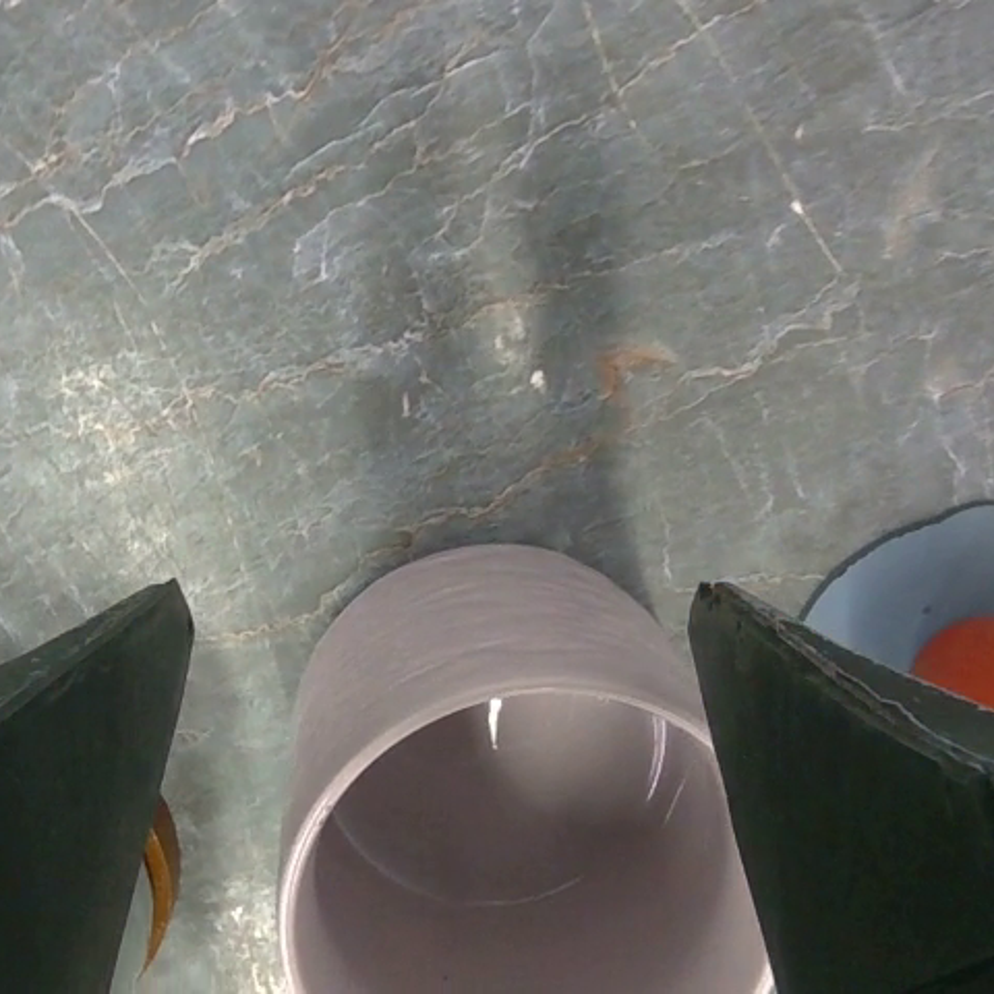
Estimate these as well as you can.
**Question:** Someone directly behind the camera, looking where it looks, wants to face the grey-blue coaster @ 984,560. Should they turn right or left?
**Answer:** right

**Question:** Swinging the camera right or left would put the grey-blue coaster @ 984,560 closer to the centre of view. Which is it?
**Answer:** right

